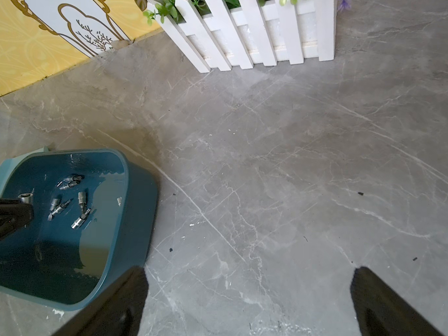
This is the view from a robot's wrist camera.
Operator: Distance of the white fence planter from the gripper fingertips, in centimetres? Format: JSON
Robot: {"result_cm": 25.9}
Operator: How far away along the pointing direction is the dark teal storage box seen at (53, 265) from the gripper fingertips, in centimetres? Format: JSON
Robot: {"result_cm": 16.3}
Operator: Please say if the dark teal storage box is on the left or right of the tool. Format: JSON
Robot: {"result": "left"}
